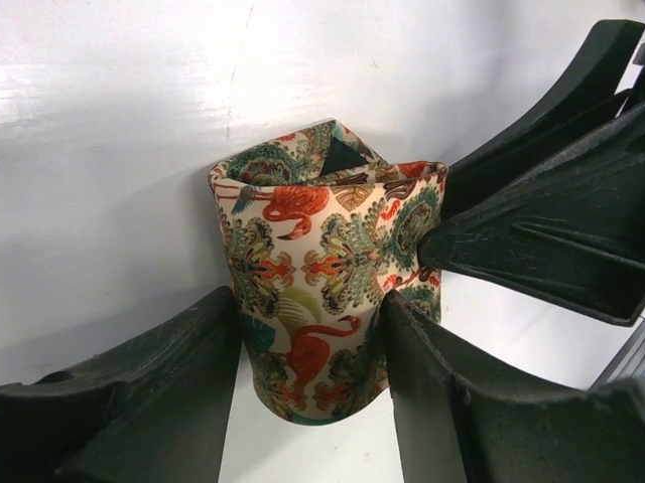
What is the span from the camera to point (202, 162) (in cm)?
14.1

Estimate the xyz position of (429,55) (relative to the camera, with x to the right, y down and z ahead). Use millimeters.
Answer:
(51, -89, 208)

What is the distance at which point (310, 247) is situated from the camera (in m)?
0.115

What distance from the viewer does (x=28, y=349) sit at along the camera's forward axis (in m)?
0.115

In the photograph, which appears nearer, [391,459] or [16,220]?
[16,220]

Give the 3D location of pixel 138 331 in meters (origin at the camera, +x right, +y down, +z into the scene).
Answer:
(-0.056, 0.028, 0.134)

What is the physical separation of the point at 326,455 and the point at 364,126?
14.7cm

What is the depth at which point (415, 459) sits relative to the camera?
93mm

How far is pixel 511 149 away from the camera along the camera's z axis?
7.51 inches

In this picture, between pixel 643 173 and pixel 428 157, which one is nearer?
pixel 643 173

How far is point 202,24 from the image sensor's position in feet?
0.443

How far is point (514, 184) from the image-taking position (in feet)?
0.525

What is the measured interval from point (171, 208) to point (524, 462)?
4.61 inches

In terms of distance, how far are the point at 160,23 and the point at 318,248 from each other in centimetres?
8.1

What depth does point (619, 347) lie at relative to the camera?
1.624ft

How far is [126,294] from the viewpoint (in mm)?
130

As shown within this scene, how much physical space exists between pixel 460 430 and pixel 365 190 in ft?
0.231

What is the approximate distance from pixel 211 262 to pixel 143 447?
8.0 cm

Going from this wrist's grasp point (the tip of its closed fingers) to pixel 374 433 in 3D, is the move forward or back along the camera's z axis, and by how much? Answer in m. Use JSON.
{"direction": "forward", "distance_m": 0.068}

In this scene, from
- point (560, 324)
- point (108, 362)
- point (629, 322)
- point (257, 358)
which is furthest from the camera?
point (560, 324)

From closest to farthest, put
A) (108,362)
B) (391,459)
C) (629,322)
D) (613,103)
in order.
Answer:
(108,362) < (629,322) < (613,103) < (391,459)

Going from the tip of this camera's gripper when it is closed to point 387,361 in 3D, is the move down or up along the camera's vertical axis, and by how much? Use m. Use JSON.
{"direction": "down", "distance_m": 0.019}

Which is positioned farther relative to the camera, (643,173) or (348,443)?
(348,443)

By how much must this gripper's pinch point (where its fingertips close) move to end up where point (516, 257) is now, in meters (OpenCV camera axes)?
(0.077, -0.012, 0.015)

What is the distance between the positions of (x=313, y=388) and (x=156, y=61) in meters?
0.107

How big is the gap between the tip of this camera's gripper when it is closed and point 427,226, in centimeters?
5.0

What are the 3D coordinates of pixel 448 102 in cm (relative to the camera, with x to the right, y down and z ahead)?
(6.4, -7.1, 22.2)
